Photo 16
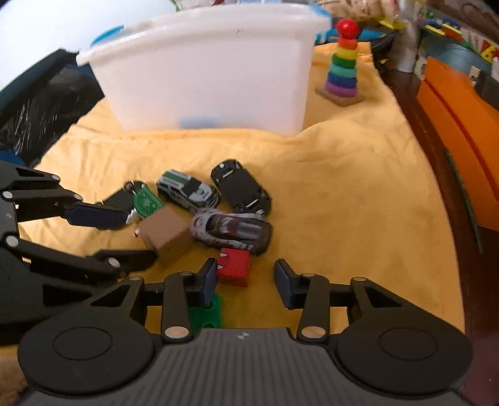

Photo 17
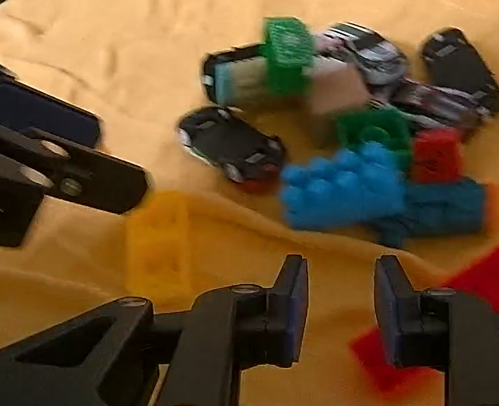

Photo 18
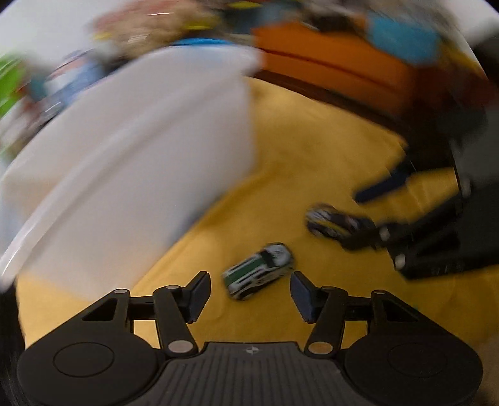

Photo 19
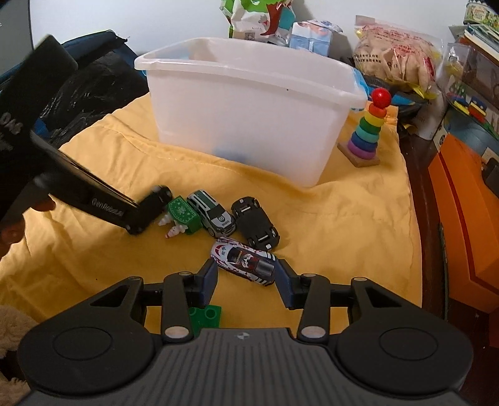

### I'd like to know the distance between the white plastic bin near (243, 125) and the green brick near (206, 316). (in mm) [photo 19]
Around 198 mm

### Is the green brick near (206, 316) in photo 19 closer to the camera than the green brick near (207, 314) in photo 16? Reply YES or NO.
NO

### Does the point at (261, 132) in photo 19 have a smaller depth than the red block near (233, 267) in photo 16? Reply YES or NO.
NO

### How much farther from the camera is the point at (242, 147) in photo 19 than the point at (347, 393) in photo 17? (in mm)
83 mm

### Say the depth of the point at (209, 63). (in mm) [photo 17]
Around 274 mm

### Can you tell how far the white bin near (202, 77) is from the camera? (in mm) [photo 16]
Around 195 mm

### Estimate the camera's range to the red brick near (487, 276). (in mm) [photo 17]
Around 182 mm

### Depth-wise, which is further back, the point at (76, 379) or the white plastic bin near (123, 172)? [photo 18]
The white plastic bin near (123, 172)

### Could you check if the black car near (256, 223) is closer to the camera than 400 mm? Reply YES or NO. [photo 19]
YES

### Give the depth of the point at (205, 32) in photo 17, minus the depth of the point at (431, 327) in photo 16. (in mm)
278 mm

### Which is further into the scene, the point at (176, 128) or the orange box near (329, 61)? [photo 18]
The orange box near (329, 61)

